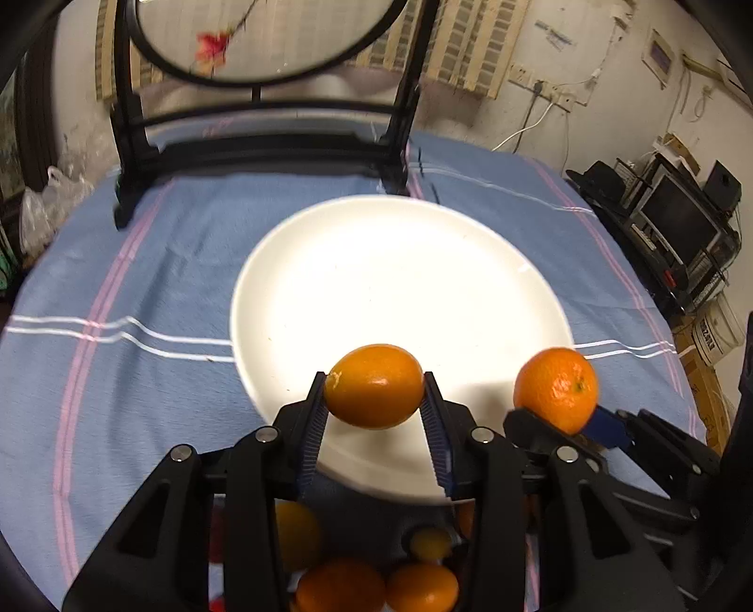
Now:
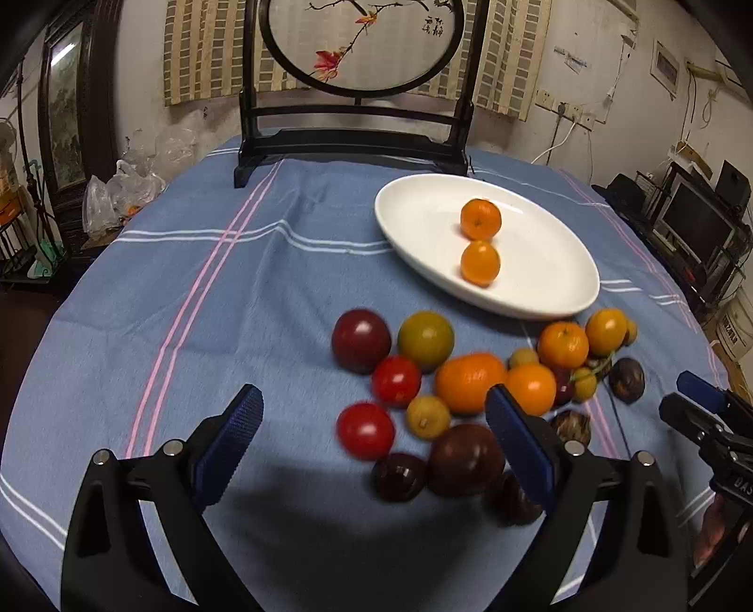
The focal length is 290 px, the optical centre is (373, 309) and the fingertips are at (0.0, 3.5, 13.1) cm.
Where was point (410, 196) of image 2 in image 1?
[309, 242]
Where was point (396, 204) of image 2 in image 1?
[283, 263]
